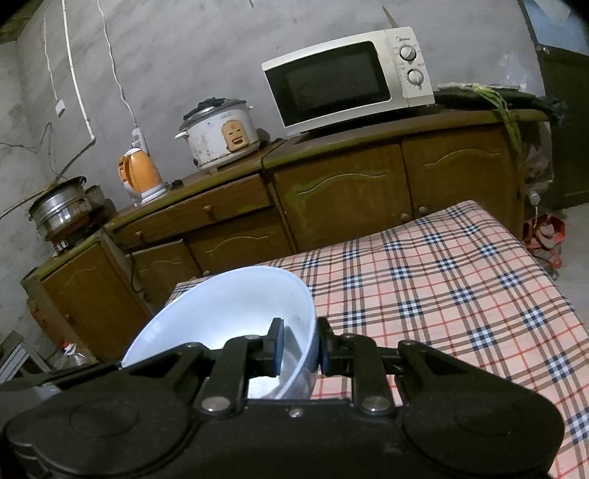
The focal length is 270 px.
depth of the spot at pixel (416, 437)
0.043 m
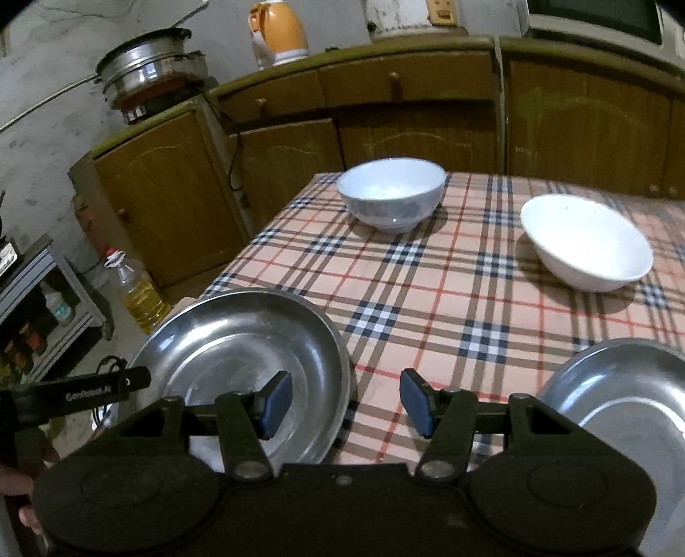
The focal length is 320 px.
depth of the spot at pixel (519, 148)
0.521 m
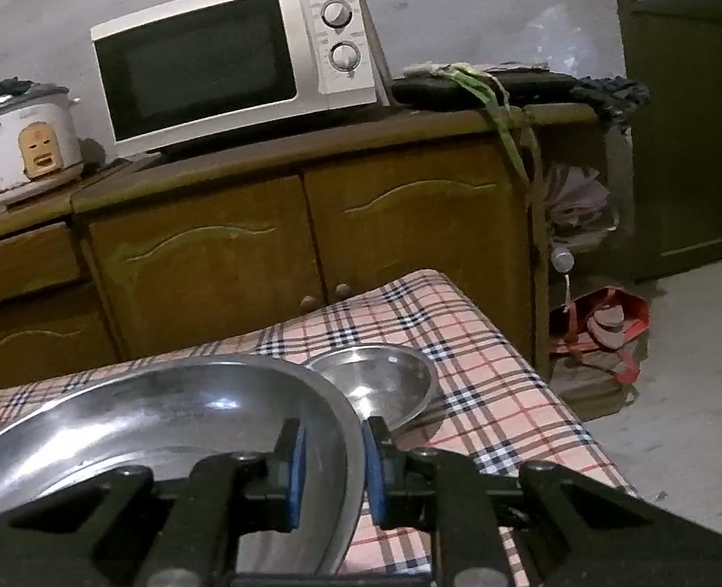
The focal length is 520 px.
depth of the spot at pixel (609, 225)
1.047 m
